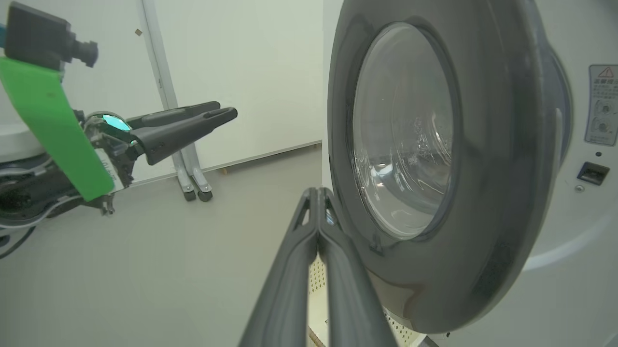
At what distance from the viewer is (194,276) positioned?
2.543 ft

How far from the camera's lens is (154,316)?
0.656 meters

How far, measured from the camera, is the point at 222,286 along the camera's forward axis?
749 mm

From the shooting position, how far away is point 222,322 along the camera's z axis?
0.639 m

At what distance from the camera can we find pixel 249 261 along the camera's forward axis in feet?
2.685

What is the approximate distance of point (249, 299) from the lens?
691 millimetres

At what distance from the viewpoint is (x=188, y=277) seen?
2.525 ft
